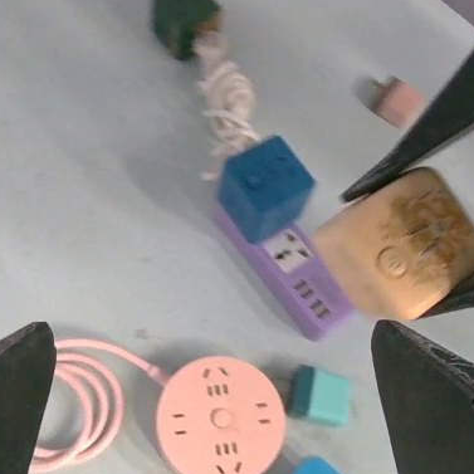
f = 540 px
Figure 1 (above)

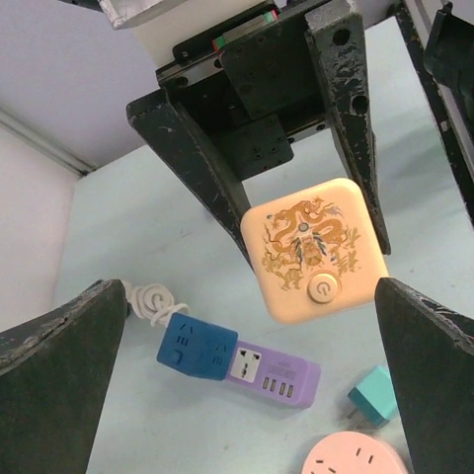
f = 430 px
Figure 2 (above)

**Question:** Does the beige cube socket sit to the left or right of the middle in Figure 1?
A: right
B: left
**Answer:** A

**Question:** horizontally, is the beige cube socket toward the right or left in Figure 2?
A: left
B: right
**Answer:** B

